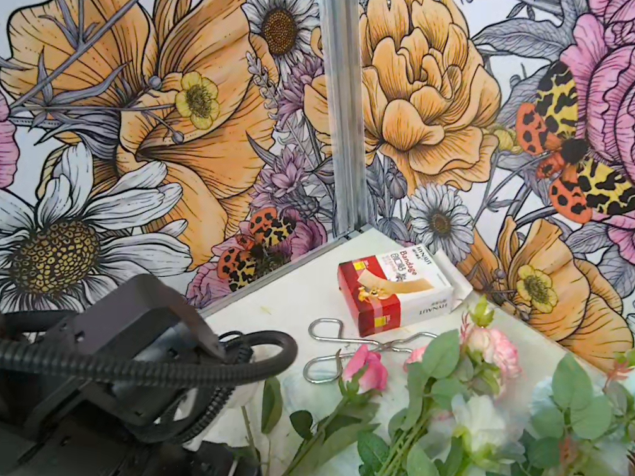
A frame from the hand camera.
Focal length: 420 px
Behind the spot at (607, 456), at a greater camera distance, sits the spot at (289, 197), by 32.0 cm.
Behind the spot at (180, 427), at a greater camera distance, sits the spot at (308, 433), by 19.0 cm.
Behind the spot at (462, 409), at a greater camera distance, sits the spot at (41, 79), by 7.1 cm.
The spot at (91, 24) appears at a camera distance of 47.1 cm.
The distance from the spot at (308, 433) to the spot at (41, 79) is 43.4 cm.
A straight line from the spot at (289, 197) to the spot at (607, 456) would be 52.3 cm long.
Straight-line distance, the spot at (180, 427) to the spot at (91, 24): 40.7 cm.
